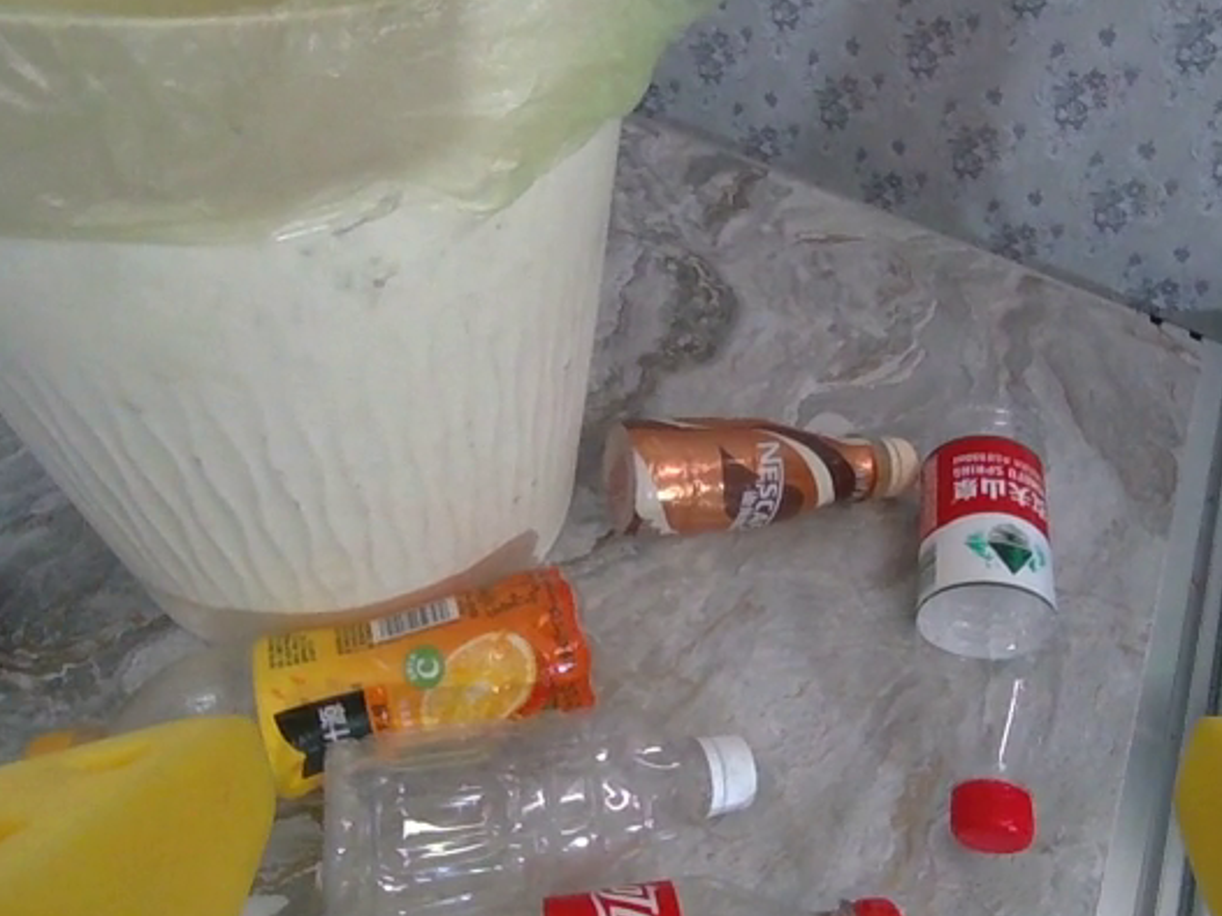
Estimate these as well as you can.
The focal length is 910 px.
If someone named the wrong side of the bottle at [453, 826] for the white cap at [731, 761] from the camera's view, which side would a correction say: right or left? right
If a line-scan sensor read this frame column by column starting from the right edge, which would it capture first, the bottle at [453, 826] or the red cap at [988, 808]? the red cap
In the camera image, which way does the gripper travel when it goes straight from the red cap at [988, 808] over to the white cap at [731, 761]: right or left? left
